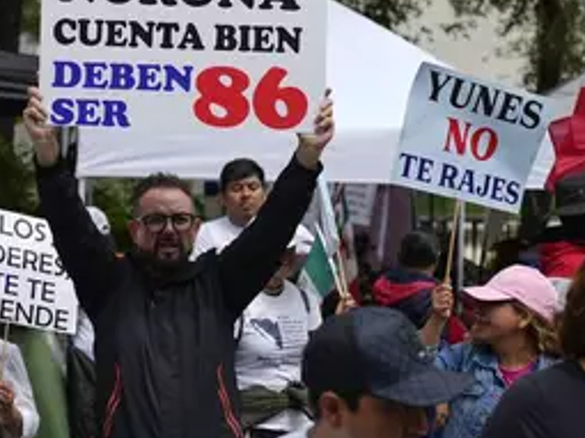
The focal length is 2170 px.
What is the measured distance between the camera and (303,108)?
8158mm

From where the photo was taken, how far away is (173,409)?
20.6 feet

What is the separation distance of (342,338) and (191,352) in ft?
8.34

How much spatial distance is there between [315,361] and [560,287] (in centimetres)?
347

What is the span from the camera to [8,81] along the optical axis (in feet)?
49.4

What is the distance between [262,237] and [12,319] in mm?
2482

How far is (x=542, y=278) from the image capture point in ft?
22.2

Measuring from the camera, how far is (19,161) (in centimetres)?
2000

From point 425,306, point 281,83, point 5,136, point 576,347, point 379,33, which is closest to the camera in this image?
point 576,347

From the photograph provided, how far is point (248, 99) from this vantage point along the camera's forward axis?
8.28m

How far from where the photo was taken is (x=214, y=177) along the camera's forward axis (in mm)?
12959

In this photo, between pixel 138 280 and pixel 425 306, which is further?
pixel 425 306

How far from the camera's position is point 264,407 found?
833 centimetres

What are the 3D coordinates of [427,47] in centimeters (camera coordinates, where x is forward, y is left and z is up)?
(4227, -259, 331)

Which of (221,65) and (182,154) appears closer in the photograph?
(221,65)

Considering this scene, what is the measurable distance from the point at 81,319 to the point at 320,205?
324 cm

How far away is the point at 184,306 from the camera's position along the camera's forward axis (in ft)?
21.1

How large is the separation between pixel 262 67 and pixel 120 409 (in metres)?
2.29

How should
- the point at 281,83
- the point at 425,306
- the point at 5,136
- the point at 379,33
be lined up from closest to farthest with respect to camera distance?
the point at 281,83 → the point at 425,306 → the point at 379,33 → the point at 5,136

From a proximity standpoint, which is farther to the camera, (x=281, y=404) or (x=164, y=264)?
(x=281, y=404)

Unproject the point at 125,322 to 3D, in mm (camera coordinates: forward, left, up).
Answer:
(6397, 493, -304)

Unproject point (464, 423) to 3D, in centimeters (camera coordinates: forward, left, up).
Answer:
(695, -55, -65)

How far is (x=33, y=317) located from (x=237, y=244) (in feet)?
8.08
